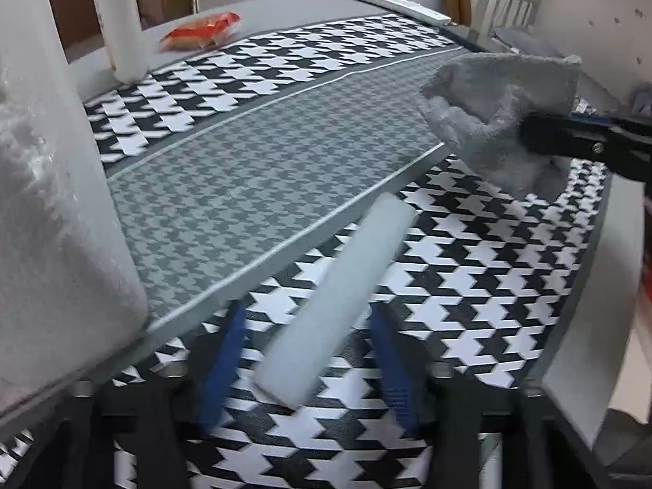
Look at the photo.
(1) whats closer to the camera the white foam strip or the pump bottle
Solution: the white foam strip
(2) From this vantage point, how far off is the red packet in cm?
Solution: 27.3 centimetres
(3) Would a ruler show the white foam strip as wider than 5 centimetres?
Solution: no
